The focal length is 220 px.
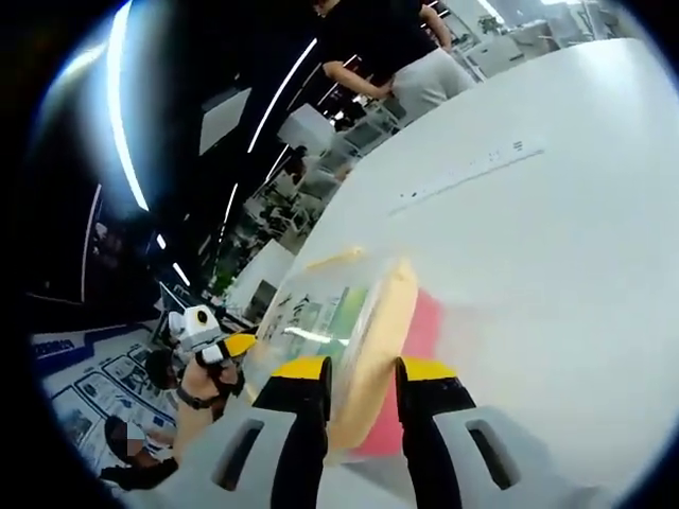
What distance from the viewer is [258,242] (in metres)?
4.960

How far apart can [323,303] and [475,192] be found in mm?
242

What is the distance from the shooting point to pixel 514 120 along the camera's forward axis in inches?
10.97

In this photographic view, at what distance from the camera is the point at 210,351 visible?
0.823ft

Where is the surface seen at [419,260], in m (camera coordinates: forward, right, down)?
(0.279, 0.075, 0.004)

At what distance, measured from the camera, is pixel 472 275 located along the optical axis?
0.203 m

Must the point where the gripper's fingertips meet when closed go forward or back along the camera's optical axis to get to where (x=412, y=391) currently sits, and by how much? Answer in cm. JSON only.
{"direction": "back", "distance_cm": 5.2}

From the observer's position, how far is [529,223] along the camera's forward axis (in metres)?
0.176

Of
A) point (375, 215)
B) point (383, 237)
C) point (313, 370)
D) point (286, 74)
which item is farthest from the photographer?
point (286, 74)

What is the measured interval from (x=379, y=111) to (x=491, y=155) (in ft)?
7.393

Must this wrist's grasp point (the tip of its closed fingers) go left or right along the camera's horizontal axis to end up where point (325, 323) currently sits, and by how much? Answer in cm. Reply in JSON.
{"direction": "left", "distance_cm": 3.9}

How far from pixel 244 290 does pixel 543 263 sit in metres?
2.272

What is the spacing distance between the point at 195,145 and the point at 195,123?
0.487 meters

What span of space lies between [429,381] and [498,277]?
0.461 feet

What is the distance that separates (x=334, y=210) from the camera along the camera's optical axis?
30.39 inches

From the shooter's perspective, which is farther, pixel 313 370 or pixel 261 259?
pixel 261 259

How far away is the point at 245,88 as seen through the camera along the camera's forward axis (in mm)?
2373

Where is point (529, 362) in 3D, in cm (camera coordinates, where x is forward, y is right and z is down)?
(11.3, 12.0, 7.5)

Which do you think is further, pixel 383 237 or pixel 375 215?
pixel 375 215

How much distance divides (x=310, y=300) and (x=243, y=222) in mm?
5500

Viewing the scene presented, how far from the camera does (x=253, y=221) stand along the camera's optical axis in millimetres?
4936

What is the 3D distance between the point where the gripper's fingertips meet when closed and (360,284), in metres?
0.053

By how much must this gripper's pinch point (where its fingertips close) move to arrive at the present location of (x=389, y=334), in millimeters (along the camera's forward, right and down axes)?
(2, 6, -8)

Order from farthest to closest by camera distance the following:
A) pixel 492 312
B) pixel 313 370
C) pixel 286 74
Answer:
pixel 286 74 → pixel 492 312 → pixel 313 370

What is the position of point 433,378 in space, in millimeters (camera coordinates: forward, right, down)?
(83, 31, 52)

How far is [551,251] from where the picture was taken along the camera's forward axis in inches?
5.63

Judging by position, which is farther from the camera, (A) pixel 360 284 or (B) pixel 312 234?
(B) pixel 312 234
